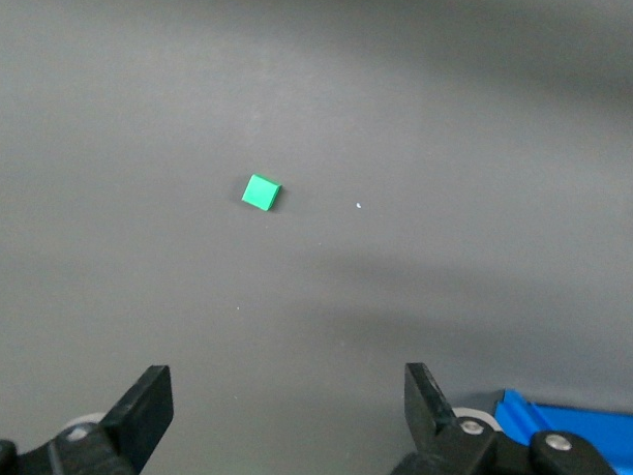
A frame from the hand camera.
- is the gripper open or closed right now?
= open
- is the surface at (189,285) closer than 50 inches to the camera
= yep
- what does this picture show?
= A small green cube sits on a plain grey surface, with two black gripper fingers at the bottom edge and part of a blue object in the lower right corner.
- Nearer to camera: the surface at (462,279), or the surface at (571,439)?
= surface at (571,439)
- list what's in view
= green cube, black gripper fingers, blue object, grey surface
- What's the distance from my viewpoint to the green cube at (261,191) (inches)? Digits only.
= 20.3
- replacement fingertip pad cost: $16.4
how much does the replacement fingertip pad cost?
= $16.4
